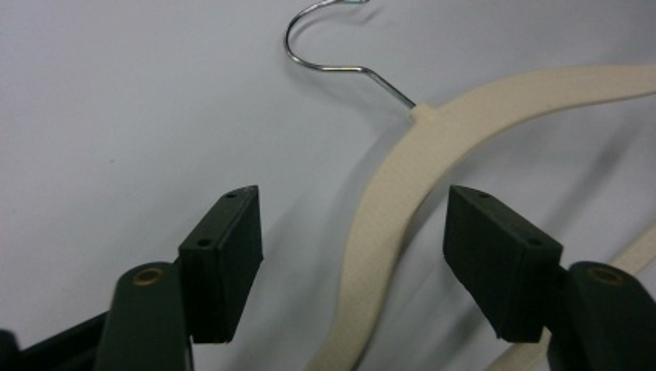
Does the photo show a hook? (yes/no)
Answer:
Yes.
Where in the image can you see the table?
Answer:
column 116, row 93
